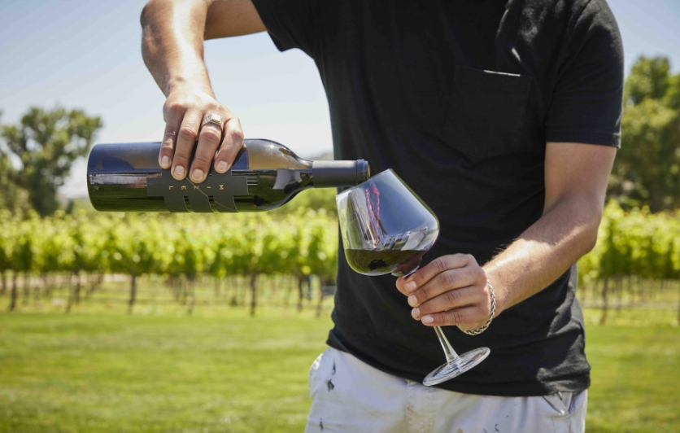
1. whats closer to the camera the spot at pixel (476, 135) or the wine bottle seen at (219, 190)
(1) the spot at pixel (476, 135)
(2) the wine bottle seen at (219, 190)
(2)
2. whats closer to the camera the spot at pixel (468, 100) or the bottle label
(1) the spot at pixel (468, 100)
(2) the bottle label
(2)
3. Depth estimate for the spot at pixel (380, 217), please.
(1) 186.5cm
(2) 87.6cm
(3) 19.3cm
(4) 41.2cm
(2)
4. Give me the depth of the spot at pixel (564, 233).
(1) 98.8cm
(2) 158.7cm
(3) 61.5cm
(1)
